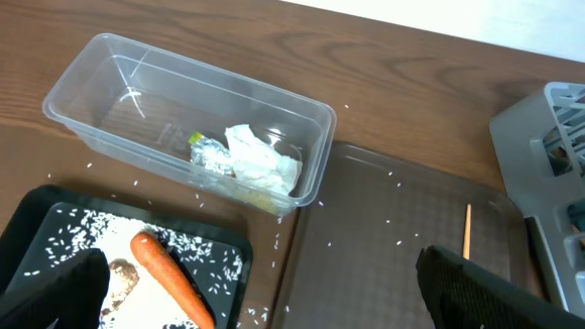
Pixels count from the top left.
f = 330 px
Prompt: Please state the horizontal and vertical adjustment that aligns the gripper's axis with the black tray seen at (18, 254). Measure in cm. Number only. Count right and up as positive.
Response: (-28.2, -20.1)

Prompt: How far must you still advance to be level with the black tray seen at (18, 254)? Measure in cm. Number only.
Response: 20.8

